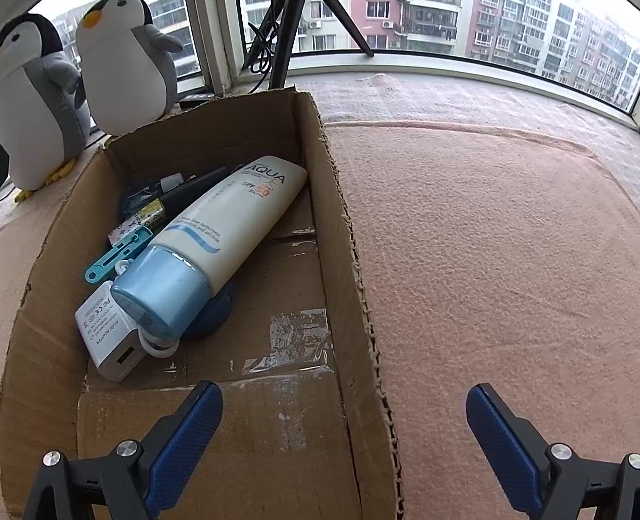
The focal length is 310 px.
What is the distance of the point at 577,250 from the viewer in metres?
0.174

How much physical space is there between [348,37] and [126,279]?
44.9 centimetres

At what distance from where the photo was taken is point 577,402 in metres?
0.112

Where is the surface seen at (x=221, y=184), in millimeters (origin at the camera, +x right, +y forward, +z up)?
(-57, 169, 45)

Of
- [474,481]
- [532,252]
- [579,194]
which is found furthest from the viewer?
[579,194]

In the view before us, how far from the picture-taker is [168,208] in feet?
0.635

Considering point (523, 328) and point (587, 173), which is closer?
point (523, 328)

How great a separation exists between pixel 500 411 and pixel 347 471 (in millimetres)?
68

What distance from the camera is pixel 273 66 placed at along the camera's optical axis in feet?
0.975

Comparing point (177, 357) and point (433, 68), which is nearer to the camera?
point (177, 357)

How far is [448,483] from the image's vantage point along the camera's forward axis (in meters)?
0.102

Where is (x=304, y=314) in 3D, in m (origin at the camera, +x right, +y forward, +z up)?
(-0.008, 0.155, -0.028)

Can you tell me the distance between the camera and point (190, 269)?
0.130 m

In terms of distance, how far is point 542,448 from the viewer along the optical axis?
57mm

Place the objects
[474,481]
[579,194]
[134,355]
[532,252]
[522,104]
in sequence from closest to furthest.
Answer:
1. [474,481]
2. [134,355]
3. [532,252]
4. [579,194]
5. [522,104]

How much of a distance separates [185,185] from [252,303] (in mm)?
100

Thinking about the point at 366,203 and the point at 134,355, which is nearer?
the point at 134,355

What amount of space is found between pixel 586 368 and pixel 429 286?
0.113 metres

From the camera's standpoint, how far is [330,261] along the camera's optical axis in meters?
0.138

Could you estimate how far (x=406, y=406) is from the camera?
127 mm

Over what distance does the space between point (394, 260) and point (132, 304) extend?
141 mm

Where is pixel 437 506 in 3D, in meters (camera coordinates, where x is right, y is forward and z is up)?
(0.050, 0.096, -0.106)

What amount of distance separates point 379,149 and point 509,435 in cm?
23.4
